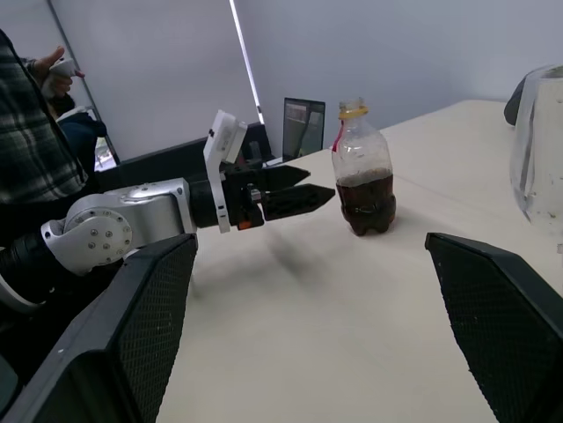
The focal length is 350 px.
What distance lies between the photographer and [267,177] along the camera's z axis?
1.237 ft

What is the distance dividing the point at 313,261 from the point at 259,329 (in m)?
0.106

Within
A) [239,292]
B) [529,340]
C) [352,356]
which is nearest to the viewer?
[529,340]

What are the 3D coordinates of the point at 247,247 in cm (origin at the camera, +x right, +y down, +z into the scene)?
(-3.9, 4.8, 44.7)

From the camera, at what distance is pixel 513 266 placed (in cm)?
7.1

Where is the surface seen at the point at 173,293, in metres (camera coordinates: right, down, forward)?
(-0.024, 0.020, 0.082)

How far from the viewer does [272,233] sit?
46.7 cm

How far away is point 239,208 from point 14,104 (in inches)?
25.66

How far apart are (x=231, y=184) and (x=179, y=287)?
0.269 metres

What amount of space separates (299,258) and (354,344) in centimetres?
13.8

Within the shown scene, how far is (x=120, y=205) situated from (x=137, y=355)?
0.937 ft

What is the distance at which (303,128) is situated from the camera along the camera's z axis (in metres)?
1.021

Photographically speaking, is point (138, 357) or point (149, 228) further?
point (149, 228)

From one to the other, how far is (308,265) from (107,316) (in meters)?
0.330

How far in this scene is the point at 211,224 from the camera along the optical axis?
0.361 m

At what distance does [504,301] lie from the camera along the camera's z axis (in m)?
0.069

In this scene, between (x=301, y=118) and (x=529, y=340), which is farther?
(x=301, y=118)

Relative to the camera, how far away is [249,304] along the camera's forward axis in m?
0.343

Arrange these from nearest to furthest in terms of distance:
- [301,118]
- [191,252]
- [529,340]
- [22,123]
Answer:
[529,340] < [191,252] < [22,123] < [301,118]

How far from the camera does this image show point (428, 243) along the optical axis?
104 mm

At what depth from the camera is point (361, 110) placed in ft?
1.213

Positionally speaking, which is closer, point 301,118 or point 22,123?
point 22,123

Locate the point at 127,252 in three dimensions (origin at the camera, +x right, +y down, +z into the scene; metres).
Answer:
(-0.143, 0.041, 0.331)
